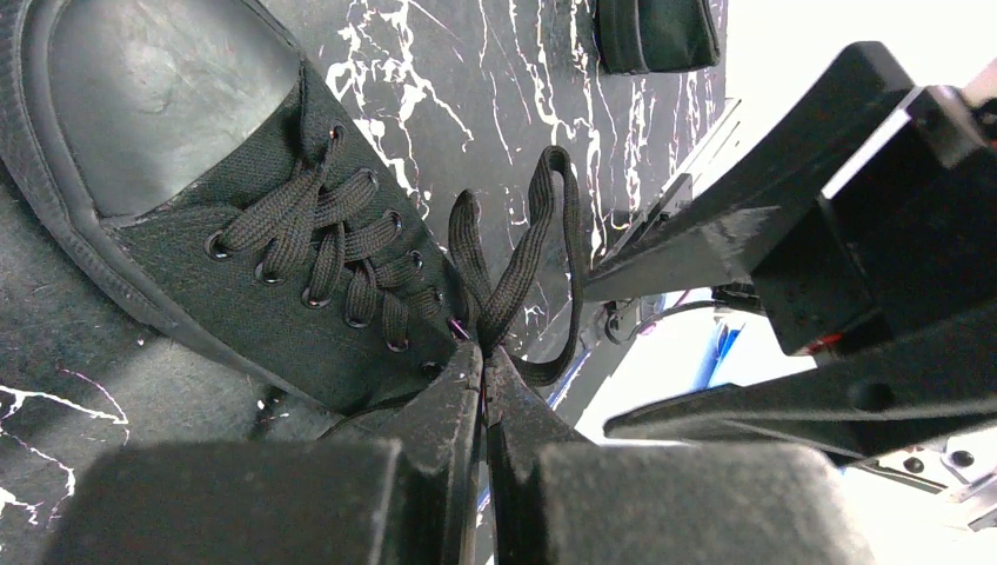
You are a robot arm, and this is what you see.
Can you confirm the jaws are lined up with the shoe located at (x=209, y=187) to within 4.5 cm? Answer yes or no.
no
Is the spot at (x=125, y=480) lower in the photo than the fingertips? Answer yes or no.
yes
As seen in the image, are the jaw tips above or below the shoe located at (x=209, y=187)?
below
